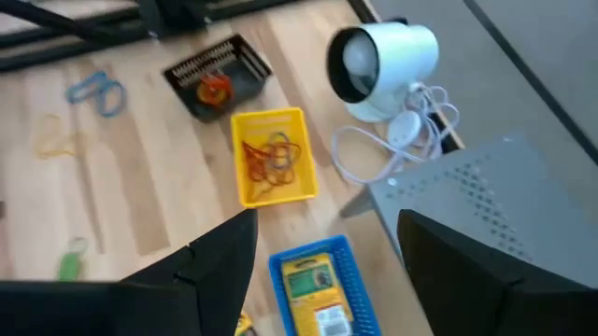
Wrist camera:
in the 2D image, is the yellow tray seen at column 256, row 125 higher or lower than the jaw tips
higher
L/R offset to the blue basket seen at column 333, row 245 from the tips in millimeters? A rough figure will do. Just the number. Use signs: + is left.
-39
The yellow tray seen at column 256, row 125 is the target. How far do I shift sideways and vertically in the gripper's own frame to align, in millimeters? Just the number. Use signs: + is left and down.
(83, 57)
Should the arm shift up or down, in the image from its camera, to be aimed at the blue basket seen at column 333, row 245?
down
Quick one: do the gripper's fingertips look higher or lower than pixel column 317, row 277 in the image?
higher
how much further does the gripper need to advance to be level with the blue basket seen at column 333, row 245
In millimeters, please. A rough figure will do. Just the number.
279
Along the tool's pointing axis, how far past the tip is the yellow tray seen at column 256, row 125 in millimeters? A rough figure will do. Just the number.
410
